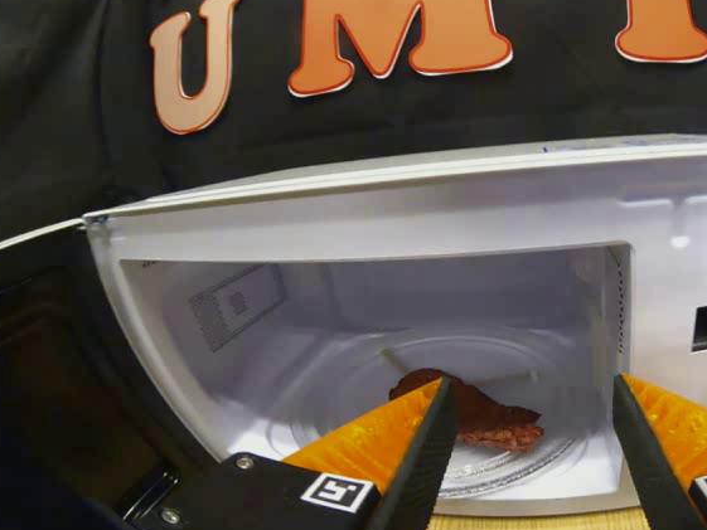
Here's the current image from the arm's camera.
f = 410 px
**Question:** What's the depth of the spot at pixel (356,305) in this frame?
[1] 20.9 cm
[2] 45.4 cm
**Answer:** 2

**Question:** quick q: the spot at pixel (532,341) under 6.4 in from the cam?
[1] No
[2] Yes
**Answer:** 1

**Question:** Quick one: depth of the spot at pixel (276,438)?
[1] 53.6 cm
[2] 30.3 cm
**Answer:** 2

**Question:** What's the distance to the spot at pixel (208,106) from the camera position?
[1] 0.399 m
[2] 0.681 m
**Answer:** 2

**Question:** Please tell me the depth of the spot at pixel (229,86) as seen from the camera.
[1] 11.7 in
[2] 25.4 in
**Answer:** 2

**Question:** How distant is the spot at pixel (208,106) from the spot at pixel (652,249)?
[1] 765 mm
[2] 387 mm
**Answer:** 1

